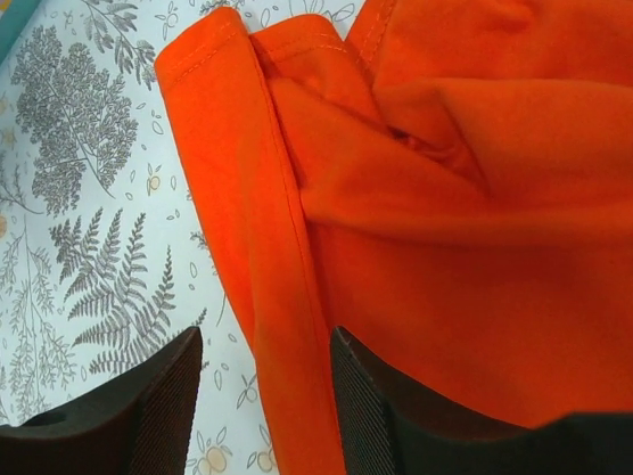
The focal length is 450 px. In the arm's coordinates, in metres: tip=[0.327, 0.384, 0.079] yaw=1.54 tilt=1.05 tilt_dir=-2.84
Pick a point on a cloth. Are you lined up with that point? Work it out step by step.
Cloth: at (417, 187)
Where the gripper would land if it went straight down: (313, 332)
Offset right in the image ≈ 0.043 m
Offset up in the image ≈ 0.054 m
Image right, in the arm's axes = (cos(yaw), sin(yaw)) = (cos(1.54), sin(1.54)) = (0.031, 1.000)
Image up, in the arm's axes = (-sin(yaw), cos(yaw)) = (-1.000, 0.031)
Move = offset right × image right + offset up × image up = 0.043 × (0.031, 1.000) + 0.054 × (-1.000, 0.031) = (-0.053, 0.045) m
Target = tip + move = (0.327, 0.384) + (-0.053, 0.045) = (0.274, 0.429) m
Length of the move = √((-0.053)² + 0.045²) = 0.070 m
Lined up (within 0.02 m)? 0.070 ≥ 0.02, so no
